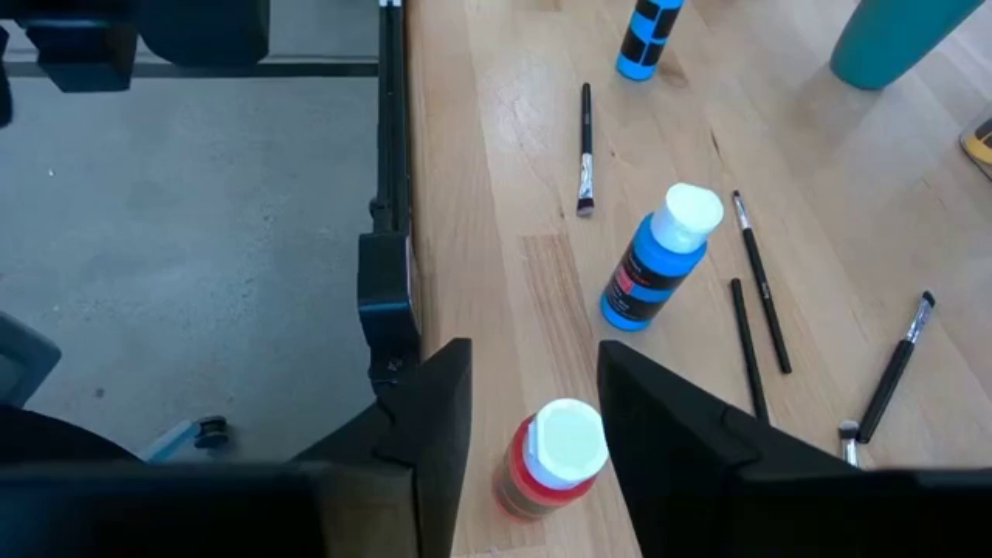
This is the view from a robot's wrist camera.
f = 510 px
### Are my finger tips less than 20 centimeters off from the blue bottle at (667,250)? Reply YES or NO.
YES

